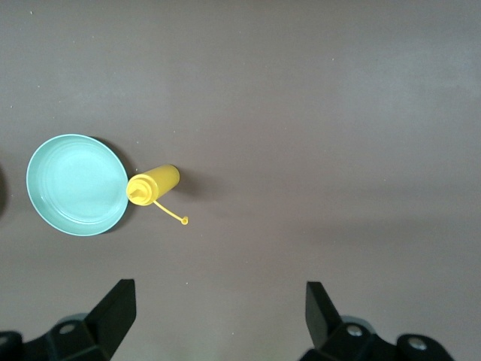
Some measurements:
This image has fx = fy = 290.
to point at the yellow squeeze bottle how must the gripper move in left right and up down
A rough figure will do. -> Left 125 millimetres and up 22 millimetres.
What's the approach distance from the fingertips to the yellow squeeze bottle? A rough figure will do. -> 260 millimetres.
